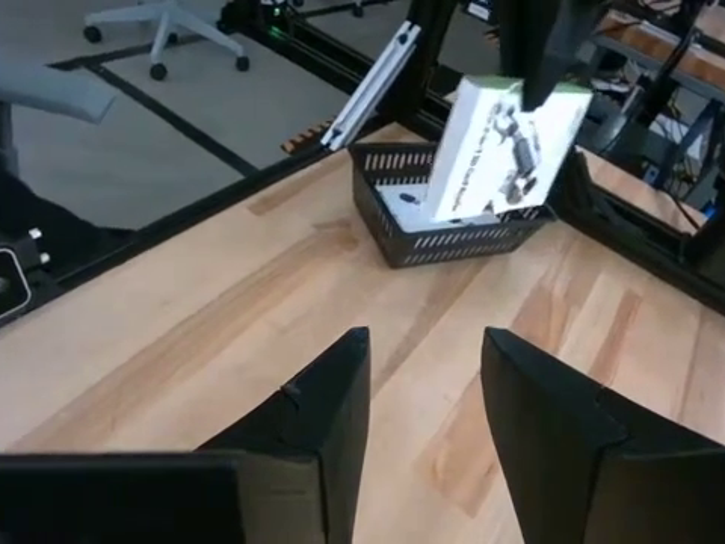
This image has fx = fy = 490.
<question>With the gripper held fixed, is a leftward move what the card at (x=503, y=144) needs to line up with it?
A) No
B) Yes</question>
<answer>B)</answer>
<question>For moving the black bin at (x=422, y=241) to the card at (x=503, y=144), state the direction in the image: up or down.
A) up
B) down</question>
<answer>A)</answer>
